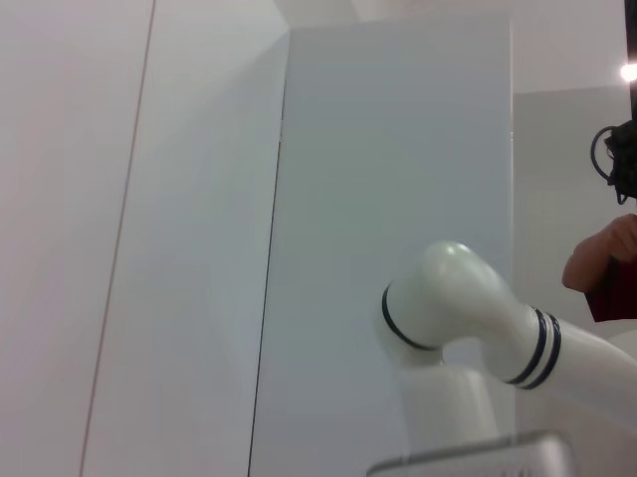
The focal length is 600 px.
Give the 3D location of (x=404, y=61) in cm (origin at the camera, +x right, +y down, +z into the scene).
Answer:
(16.1, -31.4, 106.0)

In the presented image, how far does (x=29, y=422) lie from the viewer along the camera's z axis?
521 mm

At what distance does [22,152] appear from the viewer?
521 millimetres

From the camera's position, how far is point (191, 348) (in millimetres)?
785

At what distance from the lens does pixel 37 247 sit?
0.53 metres

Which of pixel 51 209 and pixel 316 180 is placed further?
pixel 316 180

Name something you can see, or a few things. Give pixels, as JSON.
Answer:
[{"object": "person", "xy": [605, 265]}]

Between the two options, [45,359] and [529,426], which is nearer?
[45,359]

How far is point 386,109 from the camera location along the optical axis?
1.04 m

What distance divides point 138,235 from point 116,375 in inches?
6.01

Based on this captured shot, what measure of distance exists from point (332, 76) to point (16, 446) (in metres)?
0.80

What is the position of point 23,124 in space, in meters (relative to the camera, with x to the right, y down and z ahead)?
(-0.246, -0.100, 0.523)

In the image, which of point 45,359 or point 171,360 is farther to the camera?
point 171,360

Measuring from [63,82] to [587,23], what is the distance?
200.3cm

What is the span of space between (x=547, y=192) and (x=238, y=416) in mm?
1436

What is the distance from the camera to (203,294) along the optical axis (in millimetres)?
815

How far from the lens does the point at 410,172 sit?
1006mm

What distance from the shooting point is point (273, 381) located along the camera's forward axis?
97.2cm
